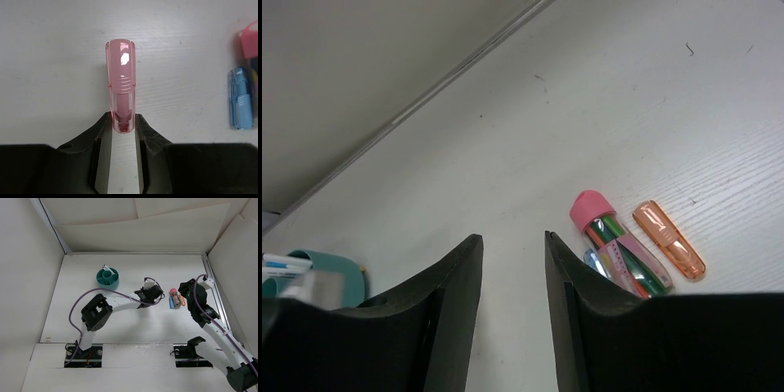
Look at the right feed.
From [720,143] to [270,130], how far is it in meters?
0.735

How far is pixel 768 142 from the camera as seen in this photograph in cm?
29.7

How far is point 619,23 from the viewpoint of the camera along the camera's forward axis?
1.401 feet

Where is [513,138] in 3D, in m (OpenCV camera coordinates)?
(-0.016, -0.084, 0.458)

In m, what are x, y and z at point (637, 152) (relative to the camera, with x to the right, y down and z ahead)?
(0.126, -0.051, 0.358)

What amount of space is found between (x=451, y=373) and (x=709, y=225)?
290 millimetres

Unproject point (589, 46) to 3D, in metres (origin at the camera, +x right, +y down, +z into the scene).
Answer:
(0.089, -0.209, 0.441)

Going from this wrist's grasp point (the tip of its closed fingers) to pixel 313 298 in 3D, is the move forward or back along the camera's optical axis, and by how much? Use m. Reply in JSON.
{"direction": "forward", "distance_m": 0.080}

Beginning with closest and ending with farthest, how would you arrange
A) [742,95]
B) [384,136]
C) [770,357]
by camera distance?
[770,357], [742,95], [384,136]

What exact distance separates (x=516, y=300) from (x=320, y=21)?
0.482m

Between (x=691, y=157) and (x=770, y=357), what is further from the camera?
(x=691, y=157)

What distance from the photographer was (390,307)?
6.9 centimetres

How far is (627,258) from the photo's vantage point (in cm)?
28.7

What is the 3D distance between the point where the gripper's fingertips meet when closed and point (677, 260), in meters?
0.210

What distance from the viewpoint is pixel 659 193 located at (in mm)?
332

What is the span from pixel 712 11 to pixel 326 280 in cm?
47.4

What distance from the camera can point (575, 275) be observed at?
3.67 inches

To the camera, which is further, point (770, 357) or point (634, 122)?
point (634, 122)

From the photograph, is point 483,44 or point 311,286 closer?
point 311,286

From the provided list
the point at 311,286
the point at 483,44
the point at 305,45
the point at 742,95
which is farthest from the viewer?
the point at 483,44

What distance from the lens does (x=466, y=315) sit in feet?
0.355

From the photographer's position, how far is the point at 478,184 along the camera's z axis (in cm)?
46.4

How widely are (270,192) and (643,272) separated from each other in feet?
2.816

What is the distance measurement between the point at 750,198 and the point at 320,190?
2.533 feet

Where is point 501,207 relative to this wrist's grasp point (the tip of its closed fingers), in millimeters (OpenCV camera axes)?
(-25, -8, 281)

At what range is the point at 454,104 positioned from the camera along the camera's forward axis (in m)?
0.552

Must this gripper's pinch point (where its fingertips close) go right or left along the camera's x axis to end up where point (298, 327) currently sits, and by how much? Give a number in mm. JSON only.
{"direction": "left", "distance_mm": 19}
